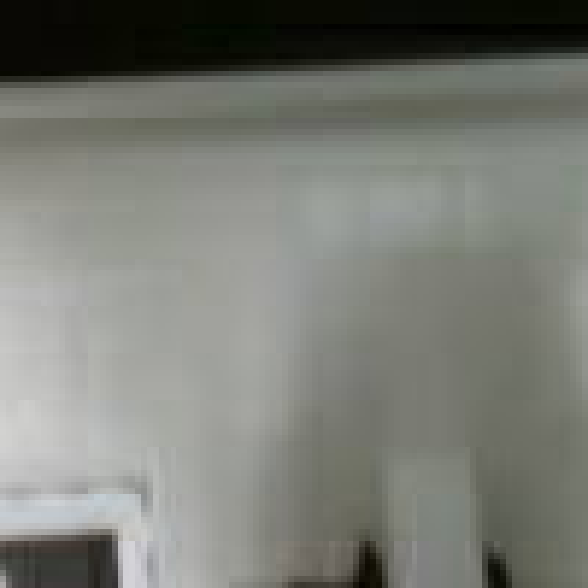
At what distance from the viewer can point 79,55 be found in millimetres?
134

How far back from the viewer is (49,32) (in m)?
0.13

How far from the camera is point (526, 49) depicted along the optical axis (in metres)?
0.13

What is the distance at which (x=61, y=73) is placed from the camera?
0.443ft

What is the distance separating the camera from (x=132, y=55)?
0.439ft

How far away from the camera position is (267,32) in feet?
0.43

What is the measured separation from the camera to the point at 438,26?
5.22 inches

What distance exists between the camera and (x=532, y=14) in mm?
132
